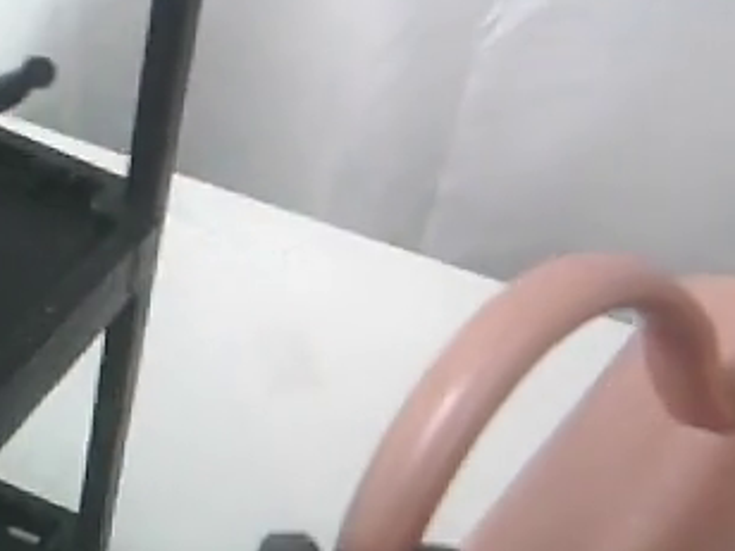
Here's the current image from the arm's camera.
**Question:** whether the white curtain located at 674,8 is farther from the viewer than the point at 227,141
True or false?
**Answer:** False.

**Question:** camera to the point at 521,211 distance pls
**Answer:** 743 mm.

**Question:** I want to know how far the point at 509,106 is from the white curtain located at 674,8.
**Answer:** 109 mm.

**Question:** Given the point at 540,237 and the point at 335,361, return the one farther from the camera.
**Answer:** The point at 540,237.

